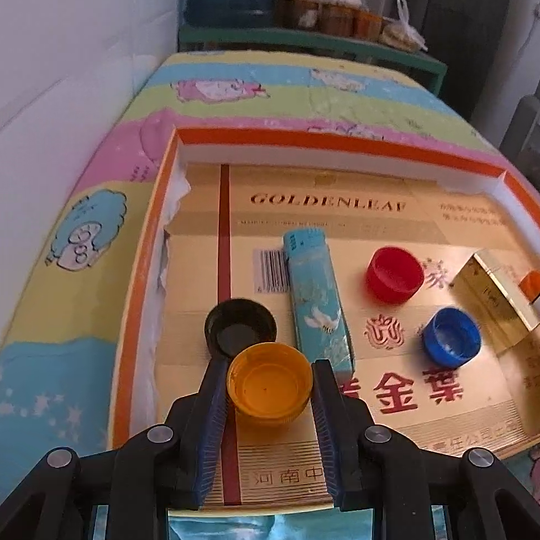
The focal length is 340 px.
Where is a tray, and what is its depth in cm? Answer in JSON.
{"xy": [323, 142], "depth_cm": 23.8}
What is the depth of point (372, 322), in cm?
16.5
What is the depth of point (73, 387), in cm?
12.6
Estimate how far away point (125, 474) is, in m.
0.06
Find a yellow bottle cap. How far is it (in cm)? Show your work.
Pixel: (271, 386)
Edge pixels: (266, 426), (272, 342)
Apparent span = sqrt((272 - 266)^2 + (426 - 342)^2) = 84 px
Physical span: about 3.1 cm
Distance from the camera = focal length * physical span / apparent span = 340 * 3.1 / 84 = 12.5 cm
